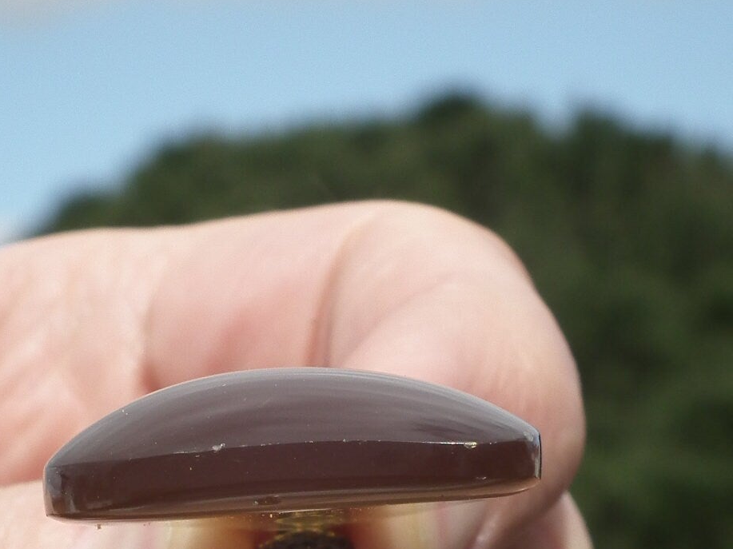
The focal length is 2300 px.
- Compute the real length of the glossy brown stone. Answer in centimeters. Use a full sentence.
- The overall length of the glossy brown stone works out to 4.7 cm.
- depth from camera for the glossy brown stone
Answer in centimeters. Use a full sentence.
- The image puts the glossy brown stone at a depth of 21.8 cm.
